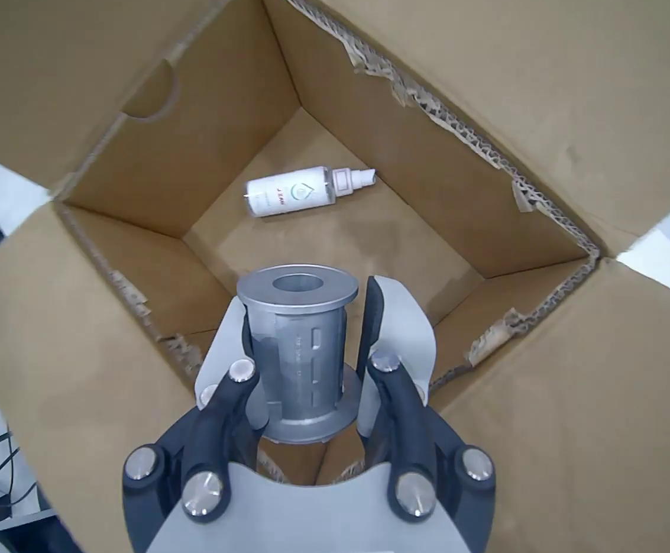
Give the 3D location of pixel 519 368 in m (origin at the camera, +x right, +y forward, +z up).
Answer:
(0.100, 0.158, -0.052)

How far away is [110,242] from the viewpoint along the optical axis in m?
0.233

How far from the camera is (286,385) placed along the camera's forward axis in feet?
0.341

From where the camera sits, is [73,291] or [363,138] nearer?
[73,291]

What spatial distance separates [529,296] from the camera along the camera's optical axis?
0.184 metres

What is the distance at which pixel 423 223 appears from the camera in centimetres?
32.0

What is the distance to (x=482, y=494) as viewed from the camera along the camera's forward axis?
0.064m

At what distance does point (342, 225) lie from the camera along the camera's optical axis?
33.2 centimetres

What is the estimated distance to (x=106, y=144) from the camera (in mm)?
216

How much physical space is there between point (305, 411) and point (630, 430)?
0.163 metres

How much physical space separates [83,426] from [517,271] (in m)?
0.345

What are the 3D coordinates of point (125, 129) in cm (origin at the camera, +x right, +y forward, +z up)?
(-16.8, 21.8, 11.6)

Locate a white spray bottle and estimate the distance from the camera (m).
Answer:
(298, 191), 0.302 m

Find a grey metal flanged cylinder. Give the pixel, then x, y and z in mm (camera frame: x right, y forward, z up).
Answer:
[298,340], at (-14, 100, -24)

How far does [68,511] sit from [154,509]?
200 mm

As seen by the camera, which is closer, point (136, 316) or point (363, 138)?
point (136, 316)

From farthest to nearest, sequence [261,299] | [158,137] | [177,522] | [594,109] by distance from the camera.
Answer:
[158,137] > [594,109] > [261,299] > [177,522]

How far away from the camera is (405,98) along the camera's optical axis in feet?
0.595

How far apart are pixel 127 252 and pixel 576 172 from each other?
1.078 ft
